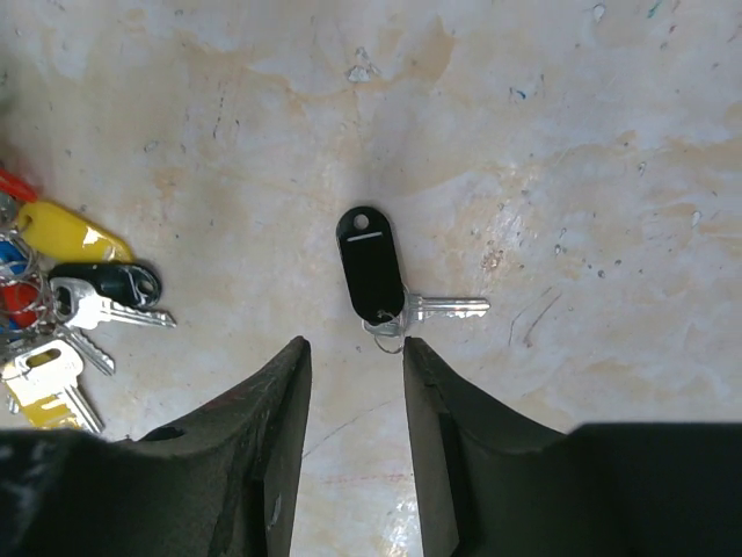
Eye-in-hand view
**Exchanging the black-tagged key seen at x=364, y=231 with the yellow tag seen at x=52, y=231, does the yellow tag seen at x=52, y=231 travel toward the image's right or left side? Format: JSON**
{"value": "right"}

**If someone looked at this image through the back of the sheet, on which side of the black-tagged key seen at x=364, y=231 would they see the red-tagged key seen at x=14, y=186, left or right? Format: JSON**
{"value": "right"}

